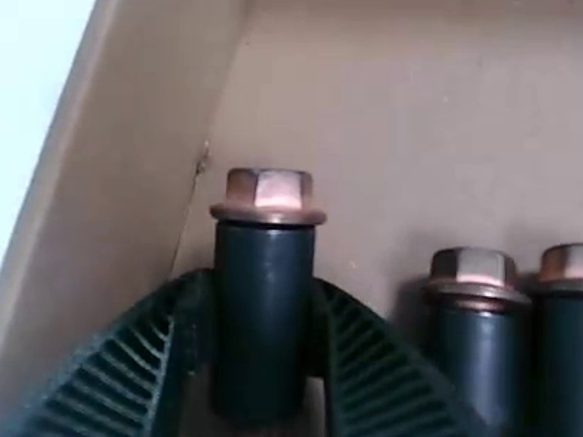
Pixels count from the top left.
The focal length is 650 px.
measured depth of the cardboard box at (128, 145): 0.156 m
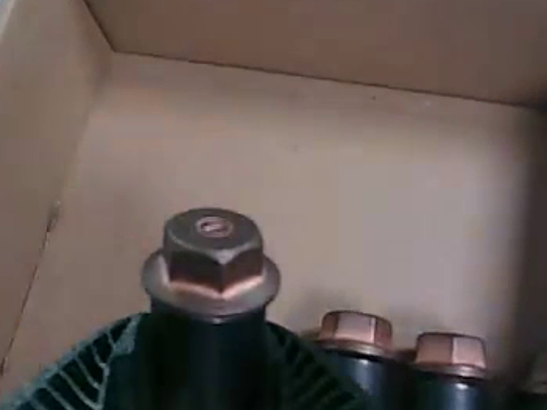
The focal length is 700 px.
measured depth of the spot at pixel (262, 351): 0.122 m
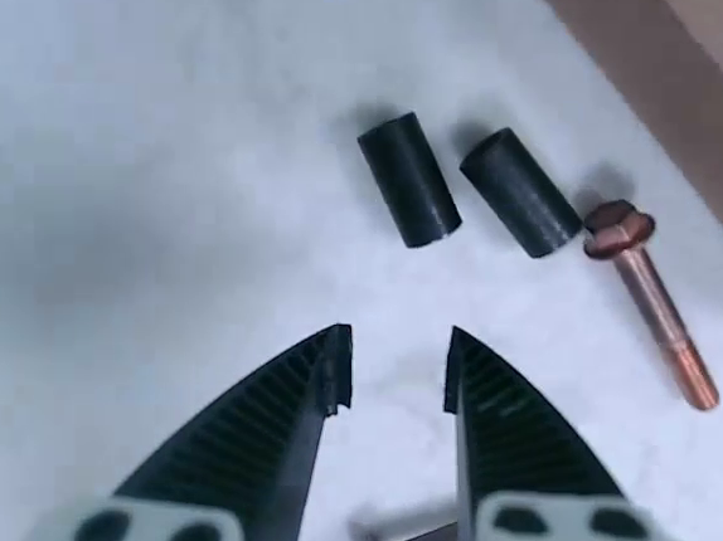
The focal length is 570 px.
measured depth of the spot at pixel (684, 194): 0.164 m
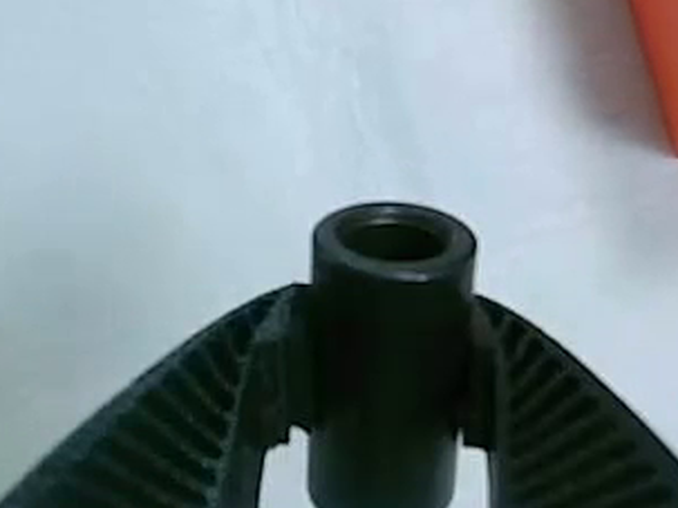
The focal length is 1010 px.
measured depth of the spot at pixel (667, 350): 0.229 m
